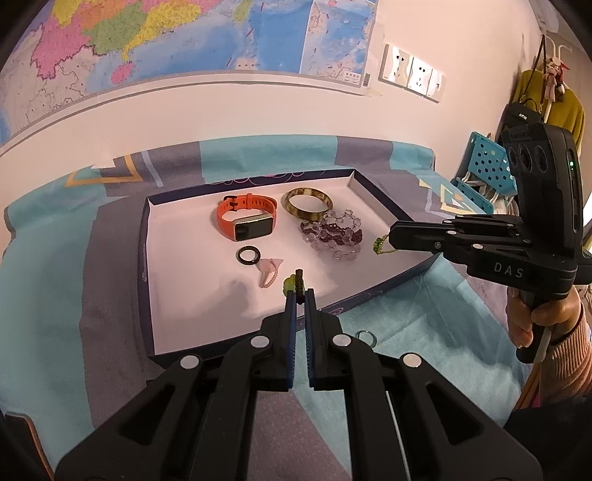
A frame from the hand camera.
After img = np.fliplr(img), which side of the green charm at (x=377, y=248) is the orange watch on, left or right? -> right
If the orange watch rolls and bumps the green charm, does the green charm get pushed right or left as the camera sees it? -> right
